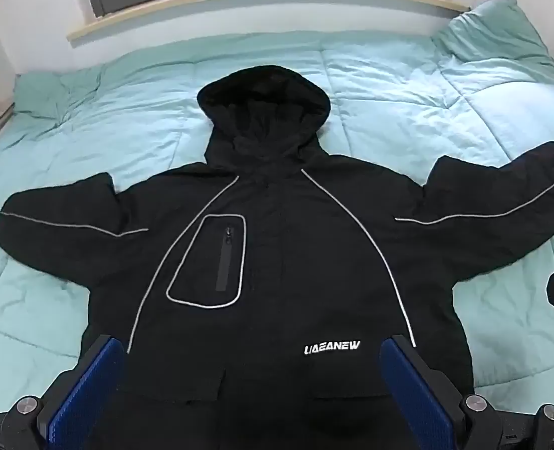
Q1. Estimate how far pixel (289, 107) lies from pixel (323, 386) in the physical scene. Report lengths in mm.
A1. 536 mm

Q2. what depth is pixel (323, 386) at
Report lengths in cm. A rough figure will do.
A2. 32 cm

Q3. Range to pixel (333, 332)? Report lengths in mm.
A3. 369 mm

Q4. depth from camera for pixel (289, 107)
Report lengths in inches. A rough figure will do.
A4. 25 in

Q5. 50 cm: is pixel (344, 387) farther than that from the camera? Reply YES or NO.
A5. NO

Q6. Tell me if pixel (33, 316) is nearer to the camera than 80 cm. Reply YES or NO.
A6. YES

